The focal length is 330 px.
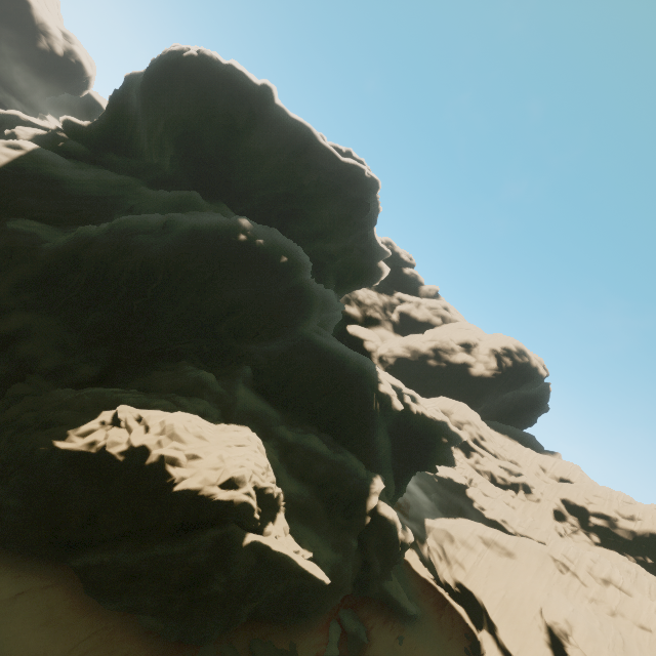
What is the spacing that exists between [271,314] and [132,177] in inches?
1141

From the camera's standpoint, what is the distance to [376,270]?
6794cm

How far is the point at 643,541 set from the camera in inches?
1879

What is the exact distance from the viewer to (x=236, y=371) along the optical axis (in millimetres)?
29250

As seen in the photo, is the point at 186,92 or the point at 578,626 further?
the point at 186,92

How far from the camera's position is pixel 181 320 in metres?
29.3

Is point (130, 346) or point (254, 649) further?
point (130, 346)

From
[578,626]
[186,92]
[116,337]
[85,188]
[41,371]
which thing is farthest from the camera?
[186,92]

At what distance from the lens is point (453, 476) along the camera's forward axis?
54.1 metres

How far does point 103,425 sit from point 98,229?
2073 cm

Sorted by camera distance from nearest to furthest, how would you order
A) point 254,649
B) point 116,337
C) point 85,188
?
point 254,649 → point 116,337 → point 85,188

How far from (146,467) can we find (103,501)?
8.69ft

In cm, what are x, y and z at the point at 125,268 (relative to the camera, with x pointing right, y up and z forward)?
(-1620, 480, 2625)

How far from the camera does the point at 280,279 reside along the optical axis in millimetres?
31500

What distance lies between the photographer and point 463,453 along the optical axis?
6275 cm

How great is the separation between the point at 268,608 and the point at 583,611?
3404cm

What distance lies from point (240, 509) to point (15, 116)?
60.9m

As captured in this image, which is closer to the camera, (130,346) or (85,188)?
(130,346)

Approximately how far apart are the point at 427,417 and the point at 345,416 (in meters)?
13.1

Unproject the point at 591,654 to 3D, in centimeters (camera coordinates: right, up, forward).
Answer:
(2315, -2863, 2877)

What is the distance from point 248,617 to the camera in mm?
21422

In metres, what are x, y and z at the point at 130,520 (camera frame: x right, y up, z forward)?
(-9.69, -9.44, 16.11)

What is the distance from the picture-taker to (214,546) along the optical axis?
1526cm
